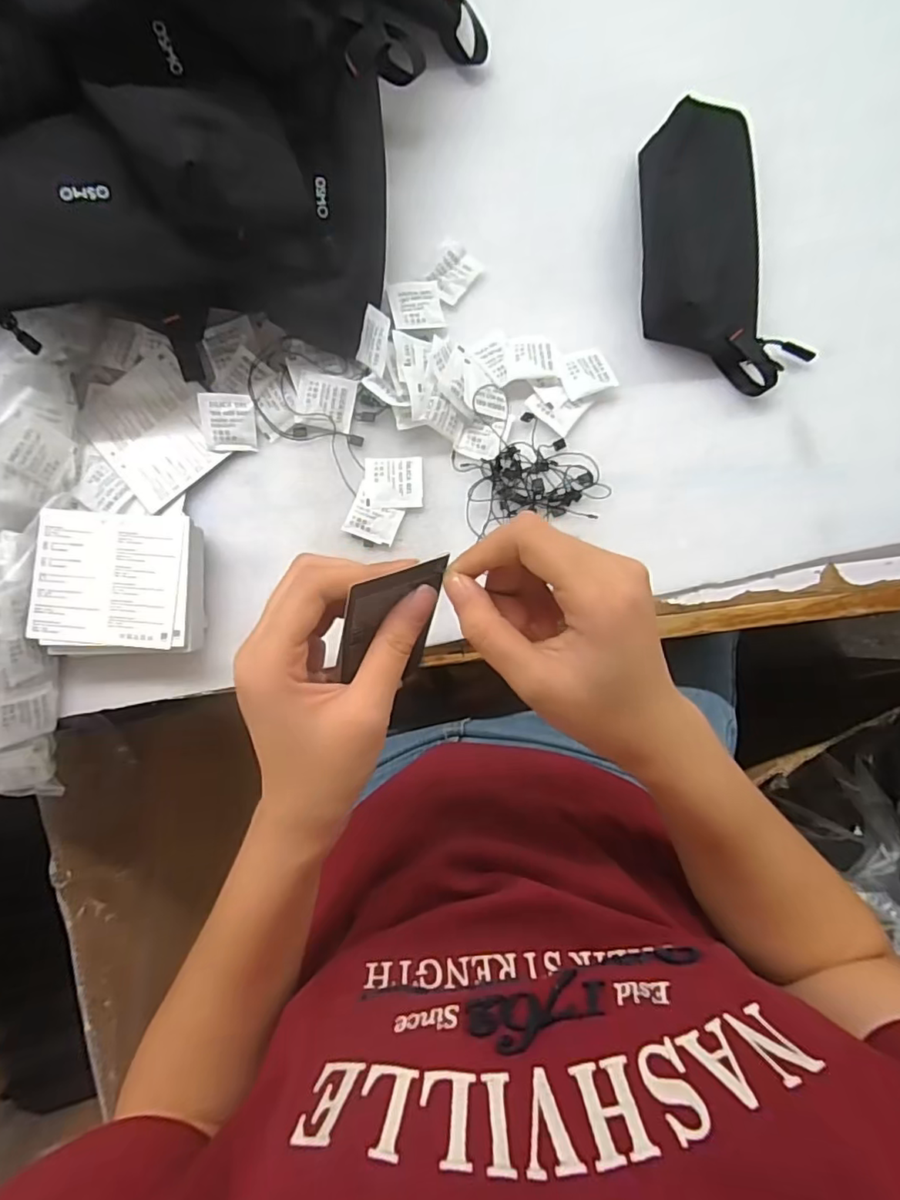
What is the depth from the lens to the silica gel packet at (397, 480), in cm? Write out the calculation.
Edge pixels: (364, 483), (423, 483)
Actual size across the view ~ 4.5 cm
Apparent size = 423 - 364 = 59 px
Focal length ~ 570 px
Distance = focal length * actual size / apparent size = 570 * 4.5 / 59 = 43.5 cm
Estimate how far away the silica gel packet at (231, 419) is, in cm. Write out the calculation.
Edge pixels: (200, 421), (256, 421)
Actual size across the view ~ 4.2 cm
Apparent size = 256 - 200 = 56 px
Distance = focal length * actual size / apparent size = 570 * 4.2 / 56 = 42.8 cm
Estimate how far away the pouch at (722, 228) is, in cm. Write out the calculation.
Edge pixels: (674, 106), (759, 397)
Actual size across the view ~ 22.2 cm
Apparent size = sqrt((759 - 674)**2 + (397 - 106)**2) = 303 px
Distance = focal length * actual size / apparent size = 570 * 22.2 / 303 = 41.8 cm
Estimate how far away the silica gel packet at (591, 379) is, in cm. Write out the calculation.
Edge pixels: (560, 384), (609, 365)
Actual size across the view ~ 4.0 cm
Apparent size = sqrt((609 - 560)**2 + (384 - 365)**2) = 53 px
Distance = focal length * actual size / apparent size = 570 * 4.0 / 53 = 43.0 cm
